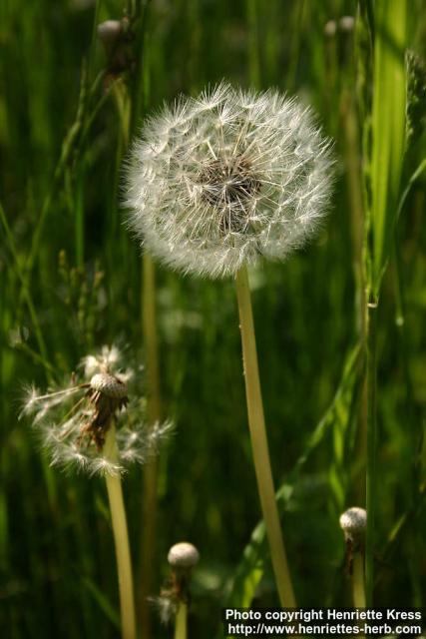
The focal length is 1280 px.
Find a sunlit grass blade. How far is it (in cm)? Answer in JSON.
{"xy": [283, 494], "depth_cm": 33.3}
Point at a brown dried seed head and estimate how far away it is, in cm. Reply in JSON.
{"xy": [109, 385], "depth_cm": 28.8}
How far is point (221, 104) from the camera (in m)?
0.322
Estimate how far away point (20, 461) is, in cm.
43.0
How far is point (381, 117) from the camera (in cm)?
25.5
